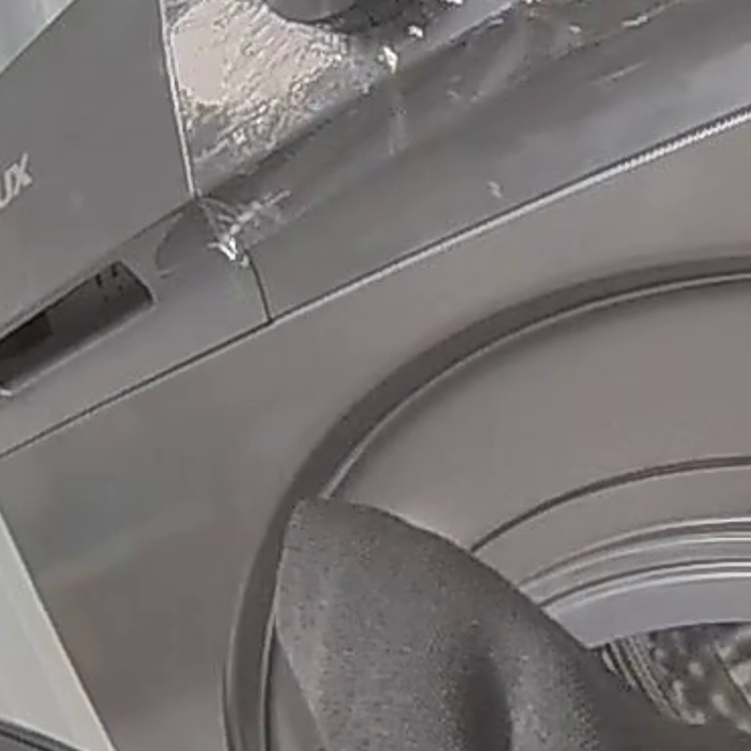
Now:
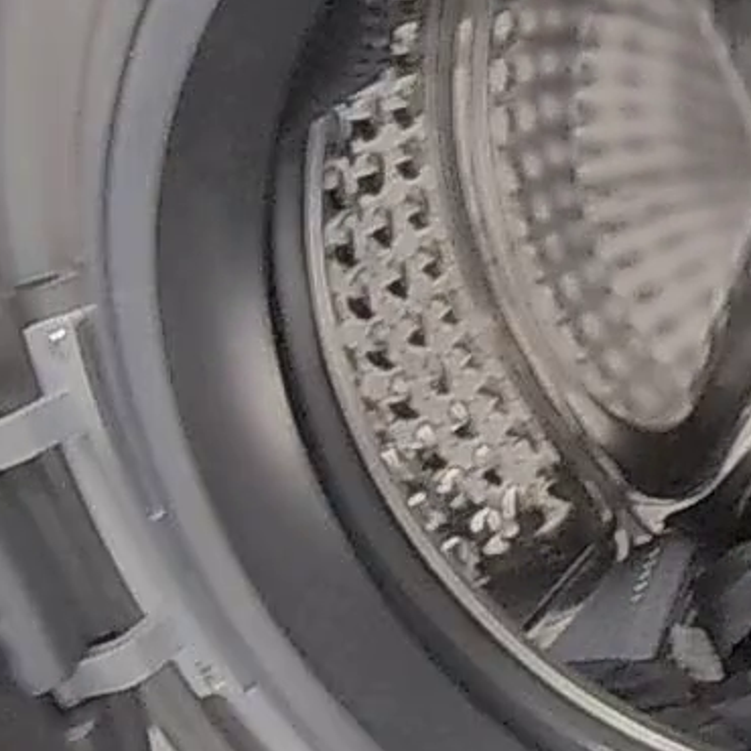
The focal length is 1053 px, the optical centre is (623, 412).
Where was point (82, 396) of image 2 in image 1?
out of view
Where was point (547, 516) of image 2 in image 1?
out of view
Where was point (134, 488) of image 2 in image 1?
out of view
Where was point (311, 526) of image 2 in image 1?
out of view
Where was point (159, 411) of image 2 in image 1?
out of view
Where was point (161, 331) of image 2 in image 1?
out of view
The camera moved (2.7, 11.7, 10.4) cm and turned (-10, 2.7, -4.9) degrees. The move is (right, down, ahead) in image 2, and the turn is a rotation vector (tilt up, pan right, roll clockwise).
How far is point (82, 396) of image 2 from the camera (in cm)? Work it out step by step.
In image 1: out of view, so can't triangulate
Depth by eye ≈ 29.4 cm
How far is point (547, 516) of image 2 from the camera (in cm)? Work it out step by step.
In image 1: out of view, so can't triangulate
Depth by eye ≈ 56.6 cm
